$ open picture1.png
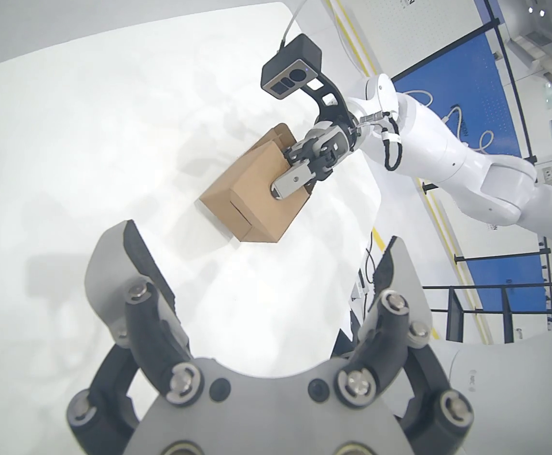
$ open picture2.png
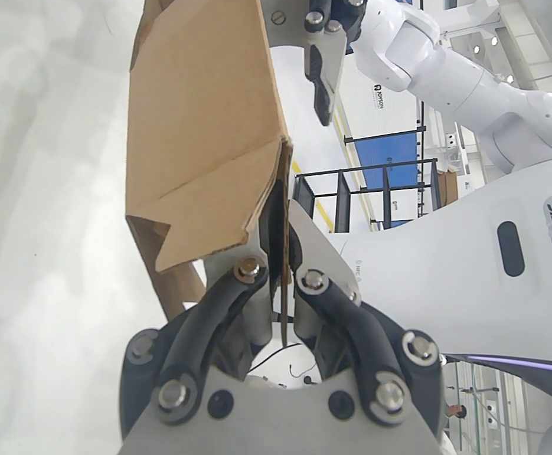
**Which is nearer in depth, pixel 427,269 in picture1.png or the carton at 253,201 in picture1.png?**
carton at 253,201 in picture1.png

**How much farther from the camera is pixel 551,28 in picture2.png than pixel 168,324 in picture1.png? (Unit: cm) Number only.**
330.0

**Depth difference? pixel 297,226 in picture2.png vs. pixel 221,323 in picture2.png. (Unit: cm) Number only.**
3.3

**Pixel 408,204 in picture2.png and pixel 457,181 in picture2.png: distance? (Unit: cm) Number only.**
218.9

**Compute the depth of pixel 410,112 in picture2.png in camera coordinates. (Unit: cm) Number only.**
334.8

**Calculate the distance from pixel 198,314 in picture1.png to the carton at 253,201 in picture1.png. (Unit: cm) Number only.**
15.2

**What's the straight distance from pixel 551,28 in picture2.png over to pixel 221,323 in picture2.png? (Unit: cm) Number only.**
586.0

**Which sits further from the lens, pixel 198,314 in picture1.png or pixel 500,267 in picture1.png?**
pixel 500,267 in picture1.png

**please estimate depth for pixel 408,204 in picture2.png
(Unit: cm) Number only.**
382.6

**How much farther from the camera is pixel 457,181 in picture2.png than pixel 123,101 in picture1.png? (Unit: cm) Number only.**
148.8

